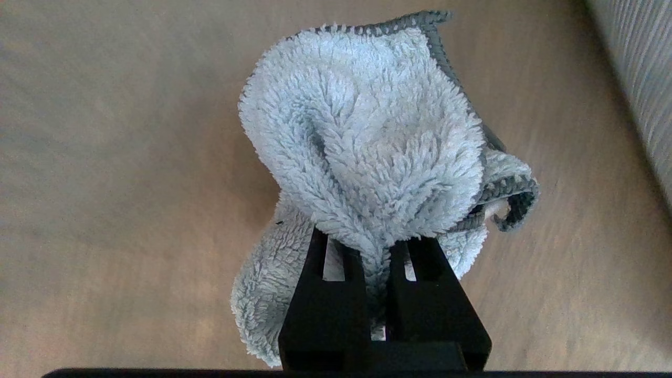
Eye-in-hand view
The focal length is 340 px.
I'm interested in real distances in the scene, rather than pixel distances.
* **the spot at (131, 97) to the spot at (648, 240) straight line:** 37.0 cm
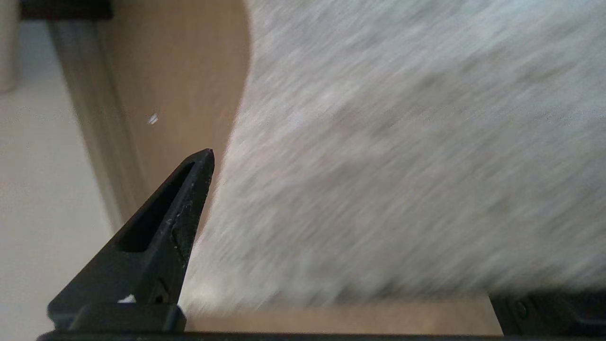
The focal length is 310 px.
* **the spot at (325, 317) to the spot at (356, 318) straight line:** 4.5 cm
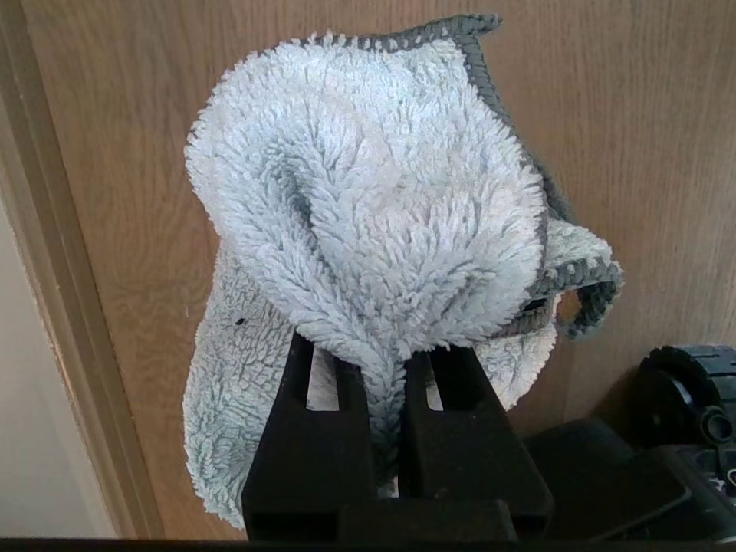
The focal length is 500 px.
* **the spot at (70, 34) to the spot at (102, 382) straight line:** 32.5 cm
